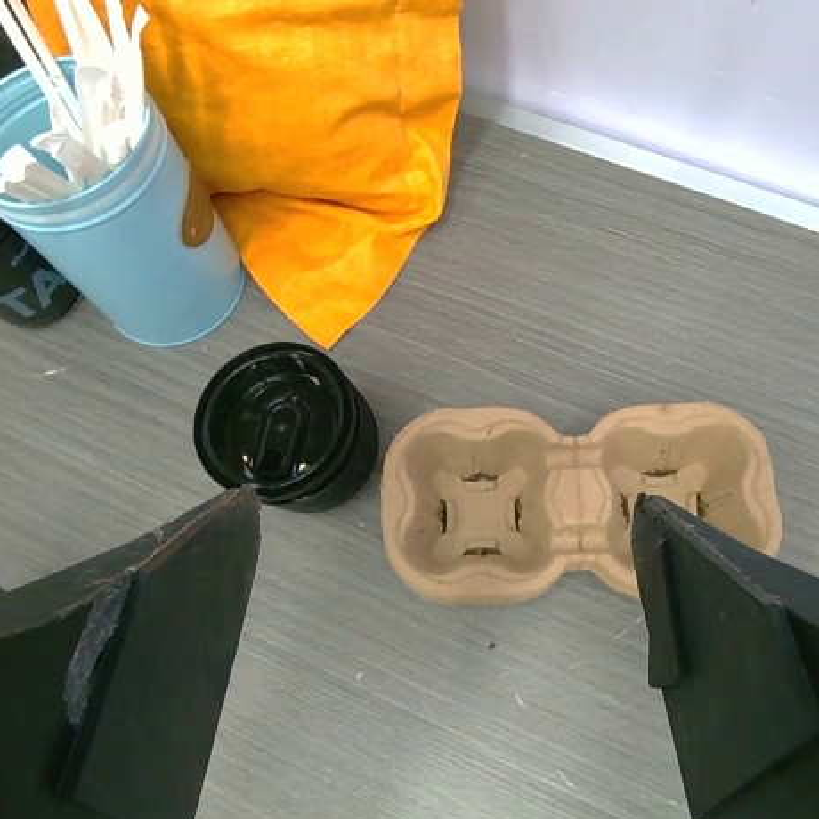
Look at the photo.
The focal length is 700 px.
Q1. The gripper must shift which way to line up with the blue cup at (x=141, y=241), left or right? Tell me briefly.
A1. The blue cup at (x=141, y=241) is positioned to the gripper's left.

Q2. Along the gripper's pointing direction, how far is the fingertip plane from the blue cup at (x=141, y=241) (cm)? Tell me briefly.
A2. The approach-axis offset between the TCP and the blue cup at (x=141, y=241) is 25.7 cm.

